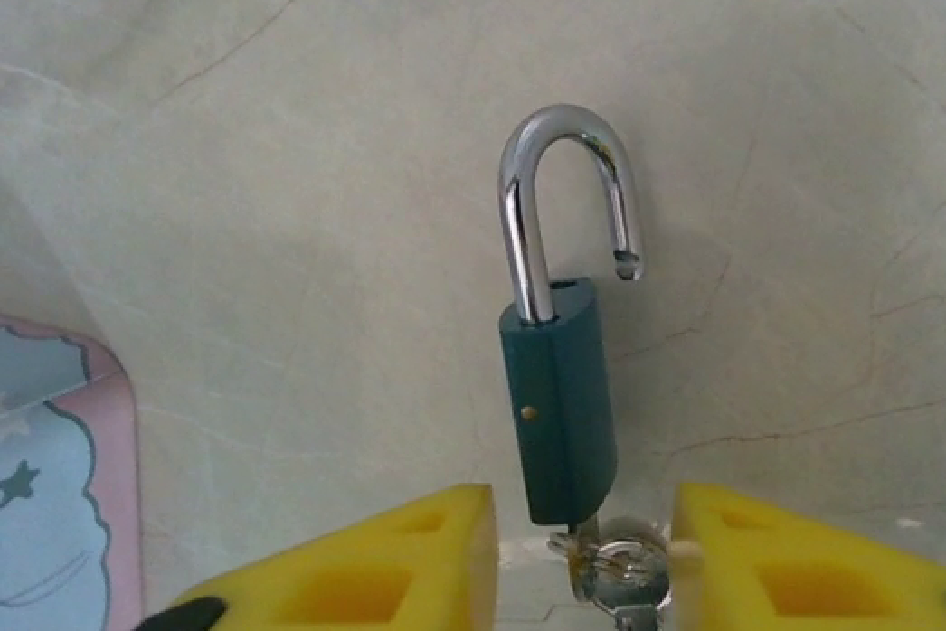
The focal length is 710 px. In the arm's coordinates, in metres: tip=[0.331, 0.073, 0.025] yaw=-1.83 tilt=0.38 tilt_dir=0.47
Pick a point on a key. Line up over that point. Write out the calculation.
Key: pixel (624, 563)
Going straight down, the gripper lands at: (581, 521)
Offset right in the picture ≈ 0.003 m
Offset up in the picture ≈ -0.014 m
Picture right, in the arm's axes = (cos(yaw), sin(yaw)) = (cos(-1.83), sin(-1.83)) = (-0.256, -0.967)
Picture up, in the arm's axes = (-sin(yaw), cos(yaw)) = (0.967, -0.256)
Move = offset right × picture right + offset up × picture up = 0.003 × (-0.256, -0.967) + (-0.014) × (0.967, -0.256) = (-0.014, 0.001) m
Target = tip + move = (0.331, 0.073) + (-0.014, 0.001) = (0.317, 0.074) m
Distance to move = √((-0.014)² + 0.001²) = 0.014 m
Lined up before the move (within 0.02 m)? 0.014 < 0.02, so yes
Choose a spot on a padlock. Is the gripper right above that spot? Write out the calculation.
Padlock: pixel (558, 400)
Going straight down, the gripper lands at: (581, 521)
Offset right in the picture ≈ -0.002 m
Offset up in the picture ≈ 0.018 m
Picture right, in the arm's axes = (cos(yaw), sin(yaw)) = (cos(-1.83), sin(-1.83)) = (-0.256, -0.967)
Picture up, in the arm's axes = (-sin(yaw), cos(yaw)) = (0.967, -0.256)
Move = offset right × picture right + offset up × picture up = -0.002 × (-0.256, -0.967) + 0.018 × (0.967, -0.256) = (0.018, -0.003) m
Target = tip + move = (0.331, 0.073) + (0.018, -0.003) = (0.349, 0.070) m
Distance to move = √(0.018² + (-0.003)²) = 0.018 m
Lined up (within 0.02 m)? 0.018 < 0.02, so yes
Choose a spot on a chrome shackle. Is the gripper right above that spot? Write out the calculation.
Chrome shackle: pixel (565, 207)
Going straight down, the gripper lands at: (581, 521)
Offset right in the picture ≈ -0.005 m
Offset up in the picture ≈ 0.040 m
Picture right, in the arm's axes = (cos(yaw), sin(yaw)) = (cos(-1.83), sin(-1.83)) = (-0.256, -0.967)
Picture up, in the arm's axes = (-sin(yaw), cos(yaw)) = (0.967, -0.256)
Move = offset right × picture right + offset up × picture up = -0.005 × (-0.256, -0.967) + 0.040 × (0.967, -0.256) = (0.040, -0.005) m
Target = tip + move = (0.331, 0.073) + (0.040, -0.005) = (0.371, 0.068) m
Distance to move = √(0.040² + (-0.005)²) = 0.040 m
Lined up (within 0.02 m)? 0.040 ≥ 0.02, so no
